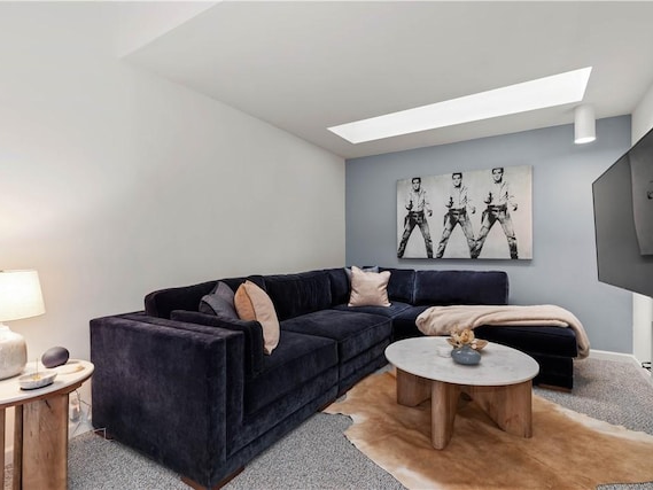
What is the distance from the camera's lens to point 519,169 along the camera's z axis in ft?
11.8

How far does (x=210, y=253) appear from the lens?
2975 mm

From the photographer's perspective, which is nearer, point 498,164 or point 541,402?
point 541,402

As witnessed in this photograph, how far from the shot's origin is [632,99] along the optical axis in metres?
2.81

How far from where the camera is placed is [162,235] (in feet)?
8.61

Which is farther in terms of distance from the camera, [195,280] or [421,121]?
[421,121]

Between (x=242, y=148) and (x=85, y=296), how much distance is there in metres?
1.81

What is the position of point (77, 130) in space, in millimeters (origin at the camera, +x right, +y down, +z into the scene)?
(-1537, -711, 2156)

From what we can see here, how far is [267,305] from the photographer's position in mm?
2269

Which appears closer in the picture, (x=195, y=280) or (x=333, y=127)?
(x=195, y=280)

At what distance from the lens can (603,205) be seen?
2210 millimetres

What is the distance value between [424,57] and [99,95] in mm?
2169

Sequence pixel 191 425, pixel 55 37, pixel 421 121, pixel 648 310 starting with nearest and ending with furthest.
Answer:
pixel 191 425 → pixel 55 37 → pixel 648 310 → pixel 421 121

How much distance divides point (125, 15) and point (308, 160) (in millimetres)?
2218

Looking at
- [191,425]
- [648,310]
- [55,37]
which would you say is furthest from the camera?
[648,310]

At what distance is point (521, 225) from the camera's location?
11.8ft

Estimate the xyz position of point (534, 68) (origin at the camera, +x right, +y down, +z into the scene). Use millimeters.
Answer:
(1506, -1279, 2360)

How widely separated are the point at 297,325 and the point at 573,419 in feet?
6.46

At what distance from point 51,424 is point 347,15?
8.10 feet

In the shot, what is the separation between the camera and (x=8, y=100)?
190cm

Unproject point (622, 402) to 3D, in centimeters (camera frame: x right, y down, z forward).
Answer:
(208, 111, 226)

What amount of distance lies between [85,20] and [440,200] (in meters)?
3.57

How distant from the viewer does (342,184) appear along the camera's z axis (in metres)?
4.84
